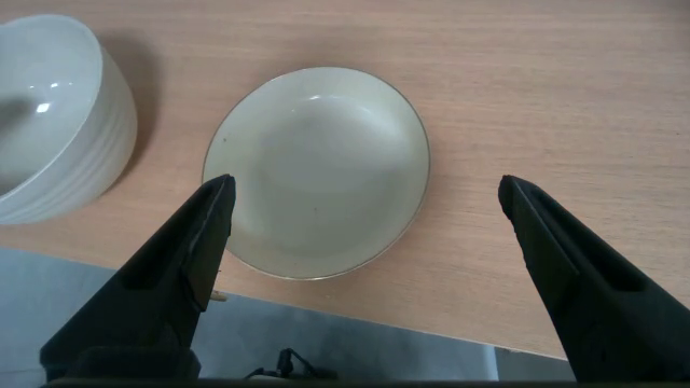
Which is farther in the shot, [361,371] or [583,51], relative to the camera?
[361,371]

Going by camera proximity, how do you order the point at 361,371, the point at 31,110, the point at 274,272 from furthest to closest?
1. the point at 361,371
2. the point at 31,110
3. the point at 274,272

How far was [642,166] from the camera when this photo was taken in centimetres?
19.9

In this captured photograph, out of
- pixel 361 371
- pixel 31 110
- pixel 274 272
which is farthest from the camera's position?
pixel 361 371

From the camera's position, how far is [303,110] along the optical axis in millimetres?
256

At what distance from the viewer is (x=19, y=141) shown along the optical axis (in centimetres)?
27.8

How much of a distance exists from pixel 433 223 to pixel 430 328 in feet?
0.195

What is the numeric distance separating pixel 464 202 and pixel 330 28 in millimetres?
176

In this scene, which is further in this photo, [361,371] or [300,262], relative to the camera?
[361,371]

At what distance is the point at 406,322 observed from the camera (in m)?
0.196

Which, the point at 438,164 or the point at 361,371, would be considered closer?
the point at 438,164

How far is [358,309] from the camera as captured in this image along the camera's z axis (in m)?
0.203

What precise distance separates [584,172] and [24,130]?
1.335 feet

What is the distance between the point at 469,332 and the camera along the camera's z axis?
0.188 meters

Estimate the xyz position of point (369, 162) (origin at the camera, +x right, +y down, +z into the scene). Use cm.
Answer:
(1.8, -2.1, 23.7)

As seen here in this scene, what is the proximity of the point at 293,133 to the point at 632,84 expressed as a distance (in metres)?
0.221

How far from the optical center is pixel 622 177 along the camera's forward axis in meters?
0.199

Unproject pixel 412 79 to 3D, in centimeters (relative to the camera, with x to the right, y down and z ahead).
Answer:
(5.0, -8.2, 25.1)

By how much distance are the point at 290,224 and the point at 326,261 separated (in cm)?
4.1

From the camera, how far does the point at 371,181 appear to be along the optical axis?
0.761ft

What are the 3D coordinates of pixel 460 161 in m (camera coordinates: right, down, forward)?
(0.075, -0.021, 0.223)

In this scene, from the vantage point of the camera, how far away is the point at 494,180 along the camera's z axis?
214mm

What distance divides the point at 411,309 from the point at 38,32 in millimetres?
318
